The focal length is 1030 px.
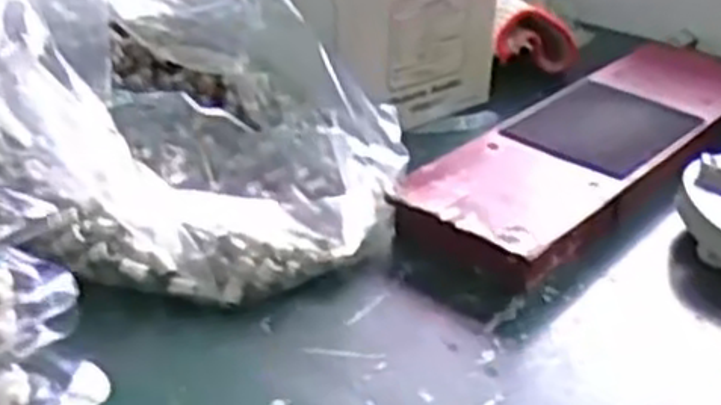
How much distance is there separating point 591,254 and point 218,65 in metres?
0.219

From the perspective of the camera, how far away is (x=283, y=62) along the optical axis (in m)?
0.560

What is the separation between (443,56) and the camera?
0.591m

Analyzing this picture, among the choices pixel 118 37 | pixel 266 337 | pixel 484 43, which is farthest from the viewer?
pixel 484 43

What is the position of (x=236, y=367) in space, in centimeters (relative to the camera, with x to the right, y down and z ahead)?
(-4.7, 6.4, 41.2)

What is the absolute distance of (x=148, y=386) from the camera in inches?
15.50

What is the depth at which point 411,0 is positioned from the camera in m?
0.558

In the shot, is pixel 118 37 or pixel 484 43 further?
pixel 484 43

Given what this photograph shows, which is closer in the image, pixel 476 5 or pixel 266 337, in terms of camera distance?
pixel 266 337

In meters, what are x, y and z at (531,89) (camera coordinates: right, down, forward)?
(0.111, -0.073, 0.655)

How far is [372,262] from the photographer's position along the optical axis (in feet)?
1.551

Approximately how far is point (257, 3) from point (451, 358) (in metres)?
0.215

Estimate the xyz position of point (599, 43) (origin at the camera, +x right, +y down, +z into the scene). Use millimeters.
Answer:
(166, -111, 698)

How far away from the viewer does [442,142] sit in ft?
1.932

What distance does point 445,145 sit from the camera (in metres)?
0.589

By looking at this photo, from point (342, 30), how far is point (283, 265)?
0.157 meters

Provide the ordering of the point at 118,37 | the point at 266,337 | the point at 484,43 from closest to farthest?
the point at 266,337
the point at 118,37
the point at 484,43

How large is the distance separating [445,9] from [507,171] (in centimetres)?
12.0

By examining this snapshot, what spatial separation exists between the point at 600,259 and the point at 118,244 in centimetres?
21.8

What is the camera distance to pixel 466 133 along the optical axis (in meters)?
0.602

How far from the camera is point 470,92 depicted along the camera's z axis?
2.042ft

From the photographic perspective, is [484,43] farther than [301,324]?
Yes

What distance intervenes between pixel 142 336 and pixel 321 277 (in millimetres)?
79
